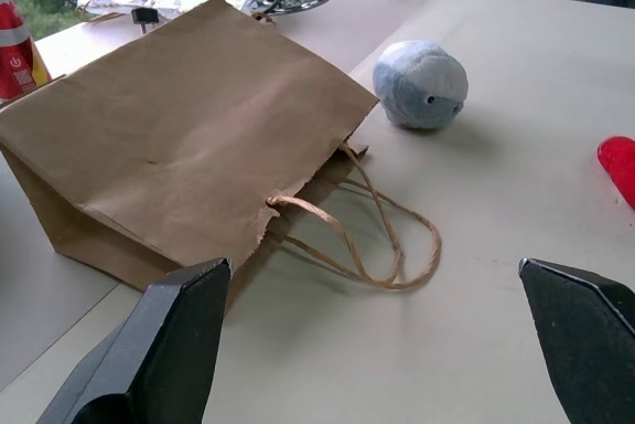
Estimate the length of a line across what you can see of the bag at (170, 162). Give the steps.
Real span ≈ 23.2 cm
Edges: (44, 228), (342, 72)
Apparent span = √((342 − 44)² + (228 − 72)²) = 336 px
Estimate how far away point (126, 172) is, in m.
0.25
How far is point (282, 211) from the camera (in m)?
0.31
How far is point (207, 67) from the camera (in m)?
0.30
